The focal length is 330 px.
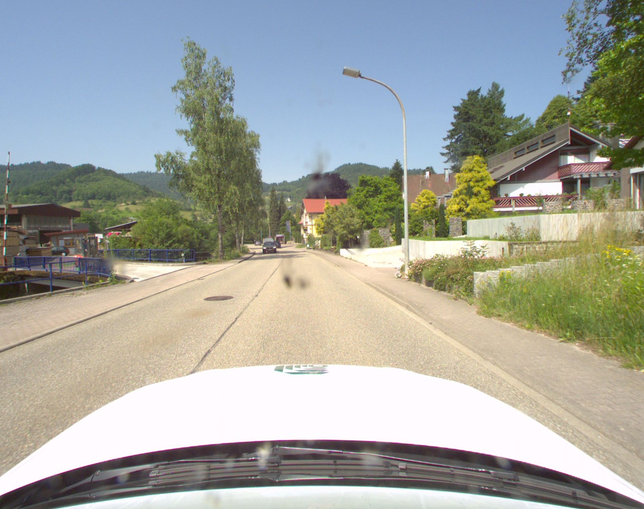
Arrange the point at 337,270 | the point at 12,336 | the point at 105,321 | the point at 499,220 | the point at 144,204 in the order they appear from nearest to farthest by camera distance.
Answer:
the point at 12,336 < the point at 105,321 < the point at 337,270 < the point at 499,220 < the point at 144,204

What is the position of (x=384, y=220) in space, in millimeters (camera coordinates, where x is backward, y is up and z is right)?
(-37757, 3886, 6955)

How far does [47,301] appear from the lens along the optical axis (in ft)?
30.3

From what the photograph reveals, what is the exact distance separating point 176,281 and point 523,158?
35.2 m

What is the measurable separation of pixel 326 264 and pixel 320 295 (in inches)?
486

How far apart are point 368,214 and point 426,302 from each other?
3154 centimetres

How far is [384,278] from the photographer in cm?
1256

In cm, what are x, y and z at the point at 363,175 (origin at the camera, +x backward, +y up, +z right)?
(-3939, 940, 486)

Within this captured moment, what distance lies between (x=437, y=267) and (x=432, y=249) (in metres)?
11.4

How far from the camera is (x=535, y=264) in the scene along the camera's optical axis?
291 inches

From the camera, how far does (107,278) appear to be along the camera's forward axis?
48.4 feet

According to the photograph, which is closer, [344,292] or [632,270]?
[632,270]

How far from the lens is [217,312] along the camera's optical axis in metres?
7.06

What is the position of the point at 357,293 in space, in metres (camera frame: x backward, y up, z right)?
(-9.63, -1.10, 0.99)

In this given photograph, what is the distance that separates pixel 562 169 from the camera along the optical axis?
31.7 metres

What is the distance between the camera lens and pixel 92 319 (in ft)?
22.7

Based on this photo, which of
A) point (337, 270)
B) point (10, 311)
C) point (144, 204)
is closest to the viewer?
point (10, 311)

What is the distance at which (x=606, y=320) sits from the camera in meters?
4.63

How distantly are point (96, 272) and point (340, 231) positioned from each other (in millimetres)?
19200

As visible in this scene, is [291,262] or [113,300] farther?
[291,262]

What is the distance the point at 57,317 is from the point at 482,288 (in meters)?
9.52

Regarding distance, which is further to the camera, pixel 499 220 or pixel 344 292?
pixel 499 220

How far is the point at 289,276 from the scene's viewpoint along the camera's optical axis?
1440cm
